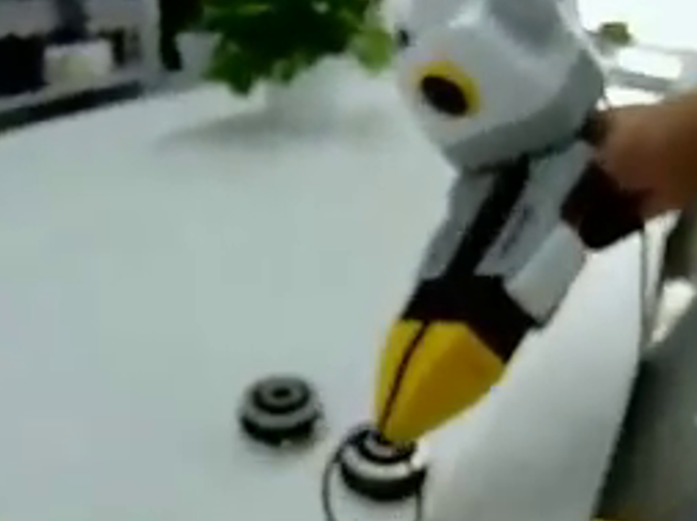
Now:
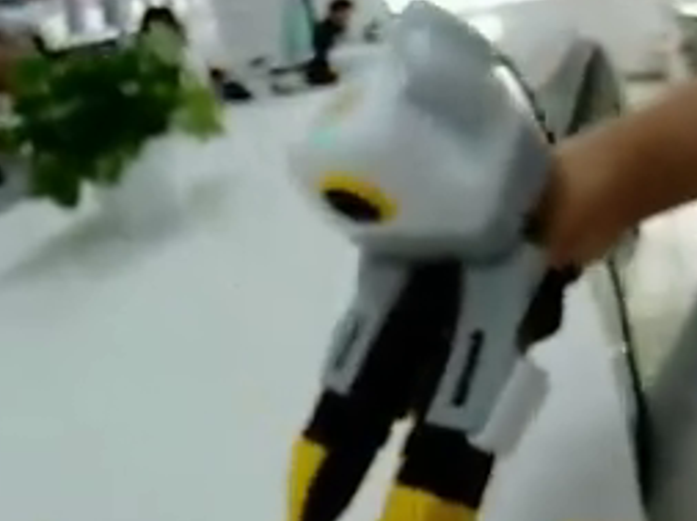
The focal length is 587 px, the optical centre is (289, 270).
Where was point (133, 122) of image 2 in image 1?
[316, 38]
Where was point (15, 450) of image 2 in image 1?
[145, 244]
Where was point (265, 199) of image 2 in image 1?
[412, 136]
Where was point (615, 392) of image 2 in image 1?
[639, 331]
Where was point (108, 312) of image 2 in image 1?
[252, 177]
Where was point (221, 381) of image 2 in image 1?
[331, 238]
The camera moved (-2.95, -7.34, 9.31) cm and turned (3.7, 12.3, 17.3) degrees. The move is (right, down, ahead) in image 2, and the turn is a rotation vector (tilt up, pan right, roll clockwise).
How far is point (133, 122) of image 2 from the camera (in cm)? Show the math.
In image 1: (316, 38)
Lens distortion: too large to triangulate
Depth ≈ 77.8 cm
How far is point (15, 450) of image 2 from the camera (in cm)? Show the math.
In image 1: (145, 244)
Lens distortion: too large to triangulate
Depth ≈ 40.5 cm
